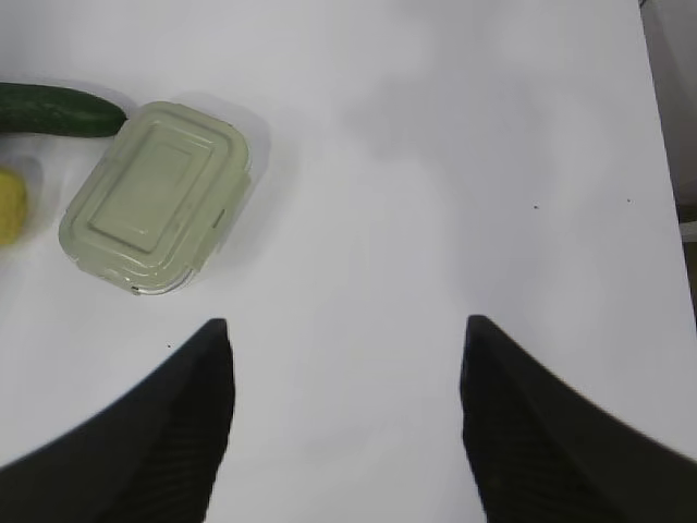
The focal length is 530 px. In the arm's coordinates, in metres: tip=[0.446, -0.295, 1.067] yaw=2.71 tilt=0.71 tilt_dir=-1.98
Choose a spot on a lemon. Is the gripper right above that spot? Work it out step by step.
Lemon: at (13, 190)
Spot straight below the gripper: (345, 383)
Offset right in the image ≈ -0.261 m
Offset up in the image ≈ 0.151 m
Image right, in the arm's axes = (cos(yaw), sin(yaw)) = (cos(2.71), sin(2.71)) = (-0.908, 0.418)
Image up, in the arm's axes = (-sin(yaw), cos(yaw)) = (-0.418, -0.908)
Move = offset right * image right + offset up * image up = -0.261 * (-0.908, 0.418) + 0.151 * (-0.418, -0.908) = (0.174, -0.246) m
Target = tip + move = (0.446, -0.295) + (0.174, -0.246) = (0.620, -0.541) m
Distance to move = sqrt(0.174^2 + (-0.246)^2) = 0.301 m
Lined up (within 0.02 m)? 0.301 >= 0.02, so no
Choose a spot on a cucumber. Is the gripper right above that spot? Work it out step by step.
Cucumber: at (45, 109)
Spot straight below the gripper: (345, 383)
Offset right in the image ≈ -0.246 m
Offset up in the image ≈ 0.221 m
Image right, in the arm's axes = (cos(yaw), sin(yaw)) = (cos(2.71), sin(2.71)) = (-0.908, 0.418)
Image up, in the arm's axes = (-sin(yaw), cos(yaw)) = (-0.418, -0.908)
Move = offset right * image right + offset up * image up = -0.246 * (-0.908, 0.418) + 0.221 * (-0.418, -0.908) = (0.131, -0.303) m
Target = tip + move = (0.446, -0.295) + (0.131, -0.303) = (0.577, -0.598) m
Distance to move = sqrt(0.131^2 + (-0.303)^2) = 0.330 m
Lined up (within 0.02 m)? 0.330 >= 0.02, so no
